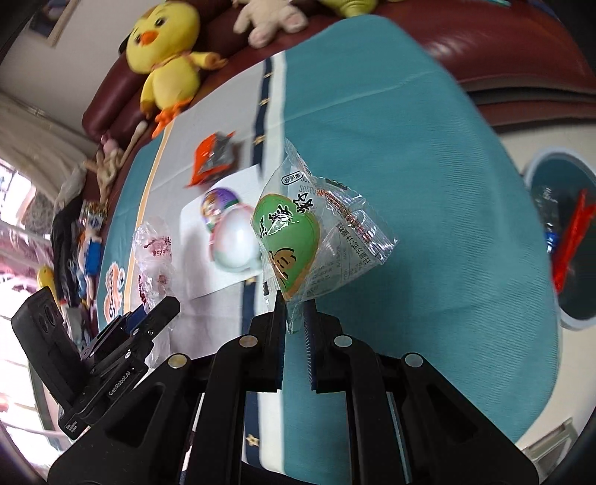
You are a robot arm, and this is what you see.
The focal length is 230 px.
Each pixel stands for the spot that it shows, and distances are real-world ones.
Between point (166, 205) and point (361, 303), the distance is 14.3 inches.
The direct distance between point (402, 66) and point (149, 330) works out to 14.7 inches.
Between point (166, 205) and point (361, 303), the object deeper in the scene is point (166, 205).
